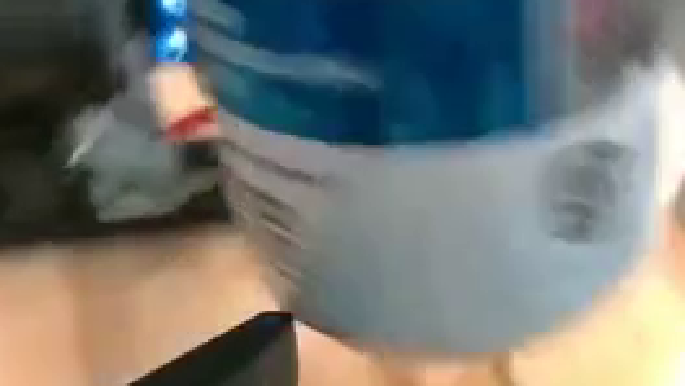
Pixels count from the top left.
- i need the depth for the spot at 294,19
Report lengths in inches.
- 3.2 inches from the camera.
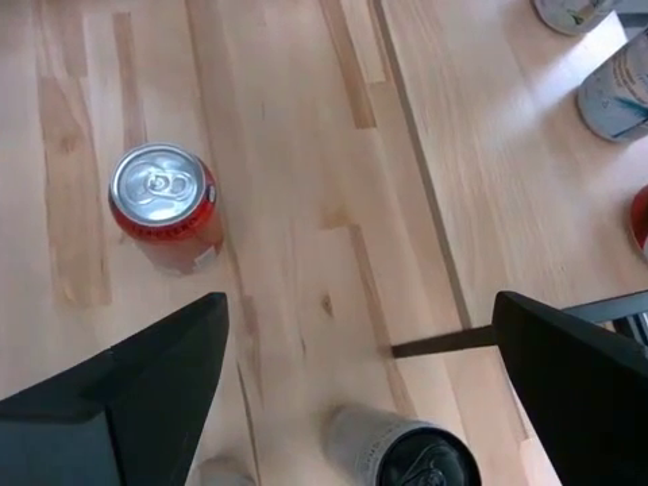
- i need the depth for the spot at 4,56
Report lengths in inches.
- 15.5 inches from the camera.
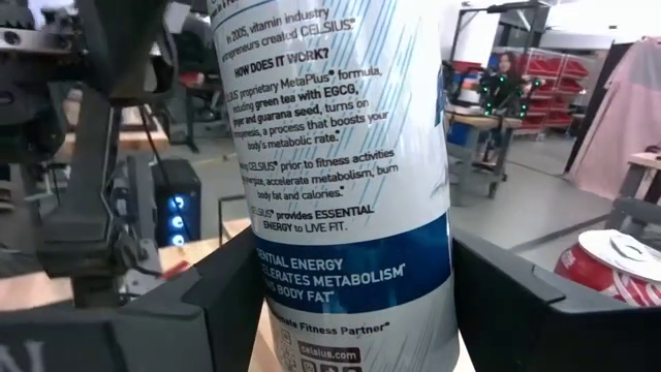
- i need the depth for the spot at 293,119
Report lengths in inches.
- 2.8 inches from the camera.
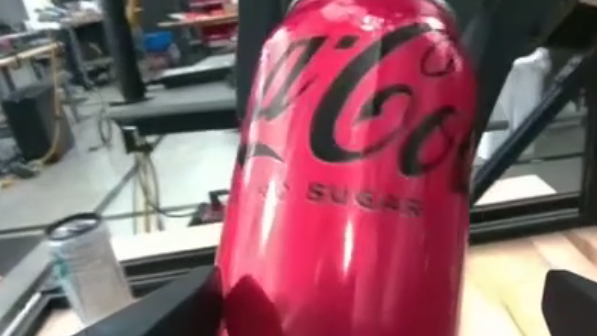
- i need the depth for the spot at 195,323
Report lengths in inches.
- 3.5 inches from the camera.
